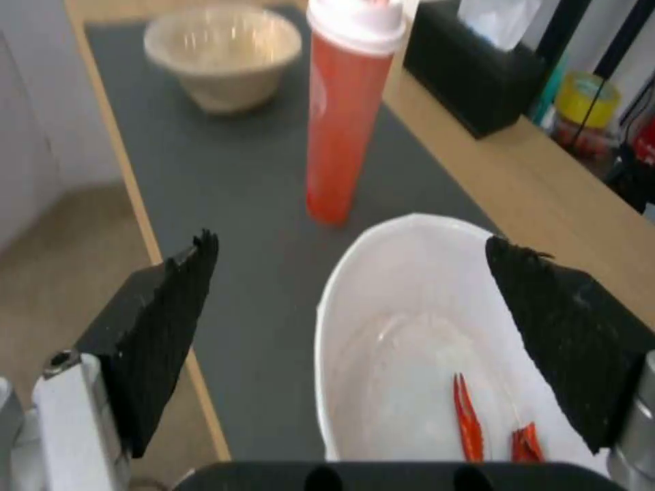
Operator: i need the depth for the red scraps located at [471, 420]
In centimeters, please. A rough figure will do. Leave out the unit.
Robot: 30
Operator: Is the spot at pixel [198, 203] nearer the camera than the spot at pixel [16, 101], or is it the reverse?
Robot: spot at pixel [198, 203]
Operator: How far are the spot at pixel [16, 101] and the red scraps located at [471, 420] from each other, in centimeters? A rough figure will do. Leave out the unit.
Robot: 142
